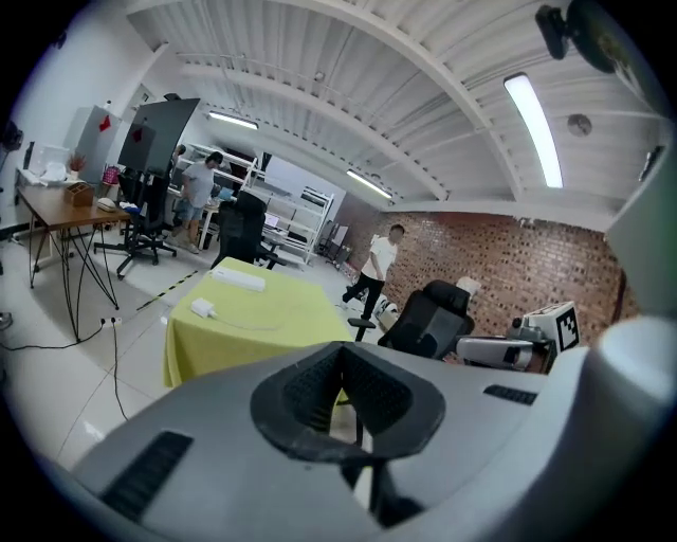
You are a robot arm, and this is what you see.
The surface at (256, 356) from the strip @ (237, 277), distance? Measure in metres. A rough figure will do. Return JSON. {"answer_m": 0.3}
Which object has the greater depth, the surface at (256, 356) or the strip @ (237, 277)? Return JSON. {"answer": "strip @ (237, 277)"}
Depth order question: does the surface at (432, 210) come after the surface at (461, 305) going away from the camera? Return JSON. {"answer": true}
